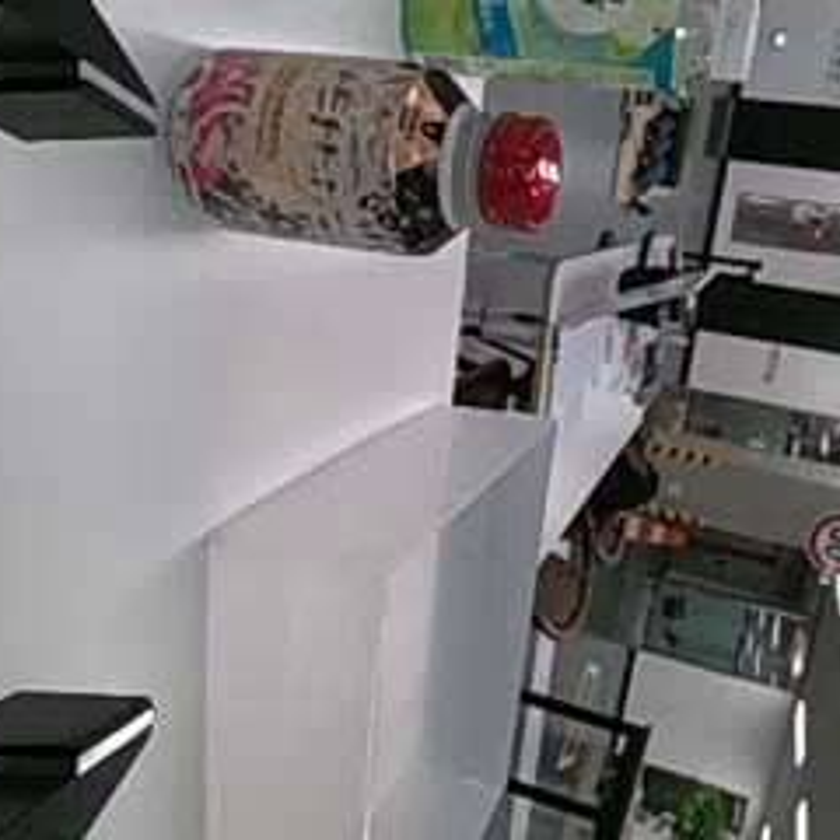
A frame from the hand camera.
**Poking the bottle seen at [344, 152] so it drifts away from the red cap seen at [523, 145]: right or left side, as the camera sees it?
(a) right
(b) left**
a

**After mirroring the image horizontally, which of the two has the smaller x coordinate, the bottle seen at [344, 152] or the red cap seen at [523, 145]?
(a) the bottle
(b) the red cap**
b

